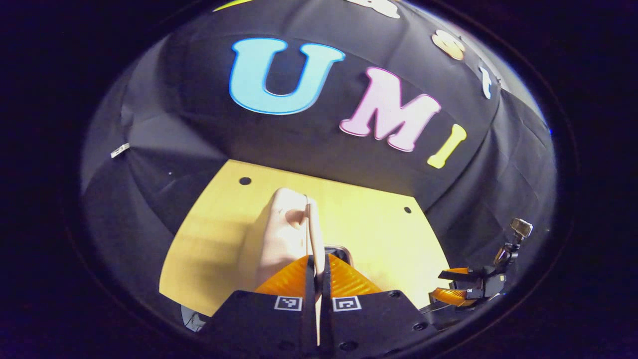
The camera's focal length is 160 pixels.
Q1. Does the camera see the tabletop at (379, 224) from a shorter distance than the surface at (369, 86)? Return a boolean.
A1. False

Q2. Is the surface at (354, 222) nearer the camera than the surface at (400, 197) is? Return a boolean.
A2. True

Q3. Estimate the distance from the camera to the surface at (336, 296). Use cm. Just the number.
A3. 7.0

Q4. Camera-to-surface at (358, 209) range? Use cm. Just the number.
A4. 69.6

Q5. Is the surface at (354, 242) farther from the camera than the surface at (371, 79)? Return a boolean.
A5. True

